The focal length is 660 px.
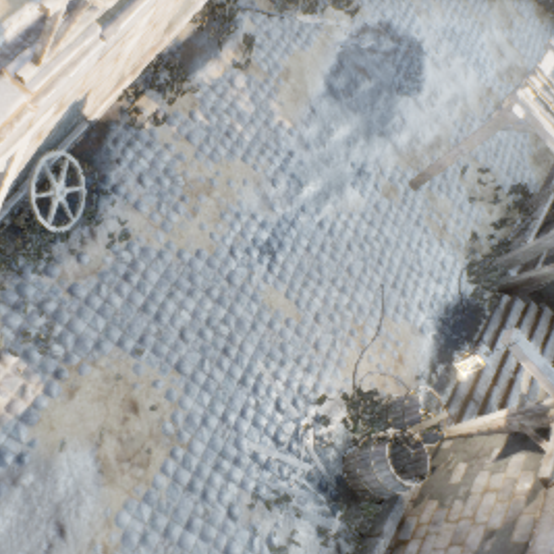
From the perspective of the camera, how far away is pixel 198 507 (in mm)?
9416

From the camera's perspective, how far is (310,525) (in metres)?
10.3

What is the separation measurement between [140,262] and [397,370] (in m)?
5.41

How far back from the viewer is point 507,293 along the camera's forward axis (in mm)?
15546

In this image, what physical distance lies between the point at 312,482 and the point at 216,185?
217 inches

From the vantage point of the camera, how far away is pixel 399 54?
1752 centimetres

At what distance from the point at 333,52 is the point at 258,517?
427 inches

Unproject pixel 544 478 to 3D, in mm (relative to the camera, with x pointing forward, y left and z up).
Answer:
(9372, -3742, -2863)

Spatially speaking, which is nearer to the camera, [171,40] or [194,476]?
[194,476]

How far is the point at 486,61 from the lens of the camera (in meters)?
20.0

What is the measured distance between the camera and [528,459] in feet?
33.7

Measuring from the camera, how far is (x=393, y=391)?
12526 mm

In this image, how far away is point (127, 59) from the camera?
34.9 feet

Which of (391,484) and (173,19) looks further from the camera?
(173,19)

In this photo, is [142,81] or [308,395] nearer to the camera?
[308,395]

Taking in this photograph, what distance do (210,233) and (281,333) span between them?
214 centimetres

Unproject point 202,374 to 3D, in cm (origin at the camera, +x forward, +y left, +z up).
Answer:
(1040, 120, -158)

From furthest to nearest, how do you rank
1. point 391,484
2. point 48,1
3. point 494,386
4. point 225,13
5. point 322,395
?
point 225,13
point 494,386
point 322,395
point 391,484
point 48,1

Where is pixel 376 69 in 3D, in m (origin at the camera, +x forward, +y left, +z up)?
(16.68, -2.37, 4.97)

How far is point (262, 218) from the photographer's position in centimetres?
1252

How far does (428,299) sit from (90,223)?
24.1ft

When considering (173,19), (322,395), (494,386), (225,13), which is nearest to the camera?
(322,395)

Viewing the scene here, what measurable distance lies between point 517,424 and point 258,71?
8.62m
